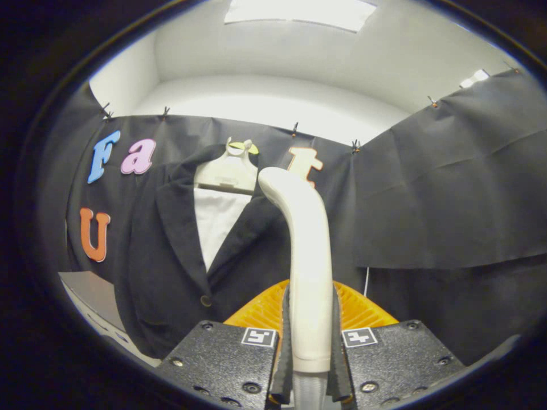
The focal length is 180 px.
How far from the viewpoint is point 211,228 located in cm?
30.1

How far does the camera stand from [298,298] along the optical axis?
9.4 cm

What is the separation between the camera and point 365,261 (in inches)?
27.29

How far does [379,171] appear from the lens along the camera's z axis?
2.307 feet

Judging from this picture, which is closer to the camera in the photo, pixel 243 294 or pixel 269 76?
pixel 243 294

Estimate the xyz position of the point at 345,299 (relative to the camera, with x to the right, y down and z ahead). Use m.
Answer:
(0.040, 0.067, 0.092)

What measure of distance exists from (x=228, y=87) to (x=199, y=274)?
1.379 m

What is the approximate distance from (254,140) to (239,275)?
0.798 meters

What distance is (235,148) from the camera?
392 millimetres

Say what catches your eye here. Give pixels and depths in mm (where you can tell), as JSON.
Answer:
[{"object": "white shirt", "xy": [217, 225], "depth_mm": 305}, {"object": "pale hanger", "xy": [227, 171]}, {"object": "garment steamer", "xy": [303, 250]}, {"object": "dark jacket", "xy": [172, 267], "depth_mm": 253}]

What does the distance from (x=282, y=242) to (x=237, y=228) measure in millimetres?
81

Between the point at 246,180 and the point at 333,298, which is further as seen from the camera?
the point at 246,180

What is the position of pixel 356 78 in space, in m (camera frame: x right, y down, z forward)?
(0.568, -1.172, 0.995)

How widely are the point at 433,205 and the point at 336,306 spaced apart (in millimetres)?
566

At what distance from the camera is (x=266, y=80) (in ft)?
3.670

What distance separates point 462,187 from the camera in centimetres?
30.2

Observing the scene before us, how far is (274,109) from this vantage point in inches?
39.64

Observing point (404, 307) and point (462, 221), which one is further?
point (404, 307)
